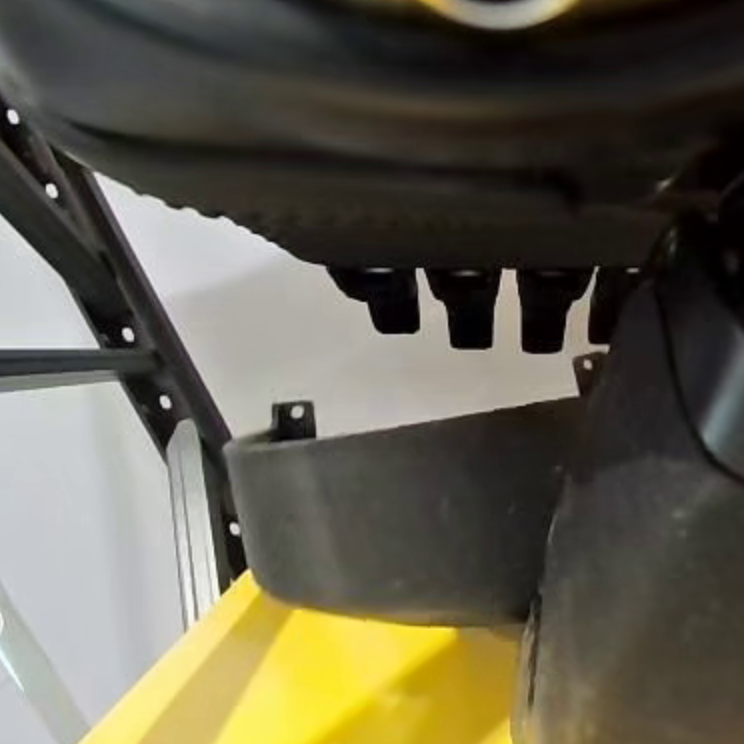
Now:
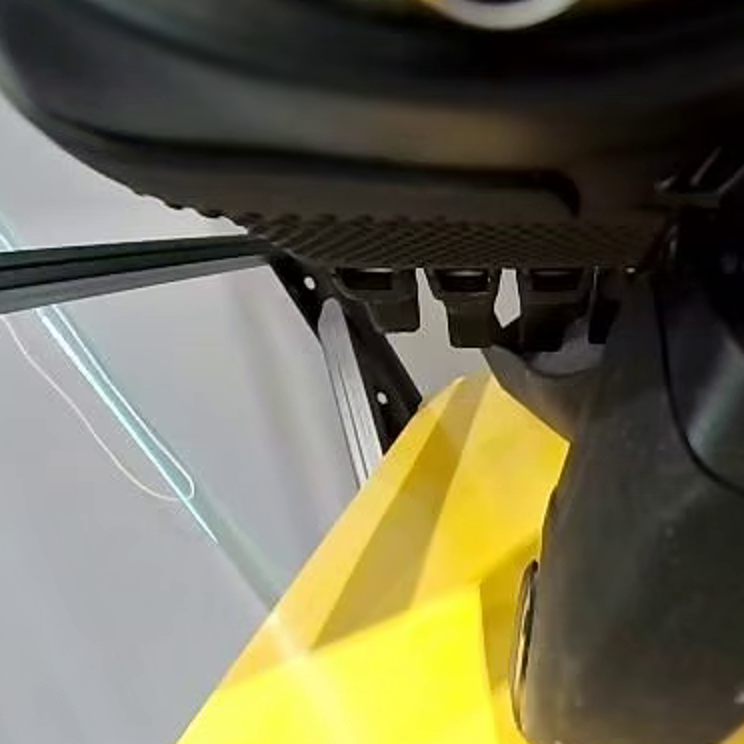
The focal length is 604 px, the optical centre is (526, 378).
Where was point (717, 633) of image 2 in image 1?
on the gripper
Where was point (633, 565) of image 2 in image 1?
on the gripper
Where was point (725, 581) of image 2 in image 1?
on the gripper
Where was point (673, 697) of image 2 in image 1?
on the gripper
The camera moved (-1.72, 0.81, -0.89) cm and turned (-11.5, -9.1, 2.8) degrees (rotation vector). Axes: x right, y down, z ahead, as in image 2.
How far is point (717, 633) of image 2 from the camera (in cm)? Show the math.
Match in image 1: it moves with the camera, so can't triangulate
Depth by eye ≈ 6.7 cm
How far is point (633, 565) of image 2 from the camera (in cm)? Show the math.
Match in image 1: it moves with the camera, so can't triangulate
Depth by eye ≈ 6.6 cm
